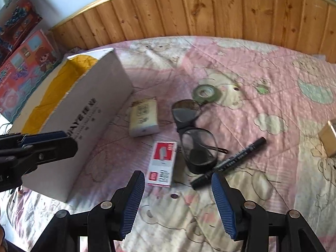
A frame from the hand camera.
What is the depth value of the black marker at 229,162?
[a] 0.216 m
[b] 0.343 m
a
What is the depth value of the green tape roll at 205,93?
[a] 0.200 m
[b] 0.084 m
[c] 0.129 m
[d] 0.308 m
d
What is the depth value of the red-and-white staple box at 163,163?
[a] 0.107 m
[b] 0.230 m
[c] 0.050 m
b
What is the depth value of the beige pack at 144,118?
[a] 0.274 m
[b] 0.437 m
a
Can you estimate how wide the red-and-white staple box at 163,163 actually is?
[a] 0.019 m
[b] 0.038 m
b
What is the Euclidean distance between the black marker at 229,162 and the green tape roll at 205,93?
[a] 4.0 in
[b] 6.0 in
b
